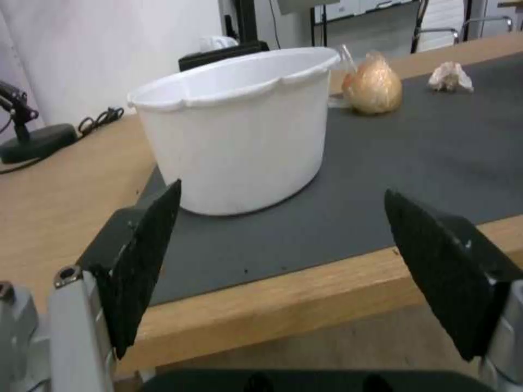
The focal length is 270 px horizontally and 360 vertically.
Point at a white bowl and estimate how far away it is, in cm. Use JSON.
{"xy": [235, 126], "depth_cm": 20.9}
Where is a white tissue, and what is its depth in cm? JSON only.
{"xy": [449, 75], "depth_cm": 43.3}
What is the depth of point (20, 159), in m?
0.546
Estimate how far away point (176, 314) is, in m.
0.184
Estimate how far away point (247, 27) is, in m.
0.845
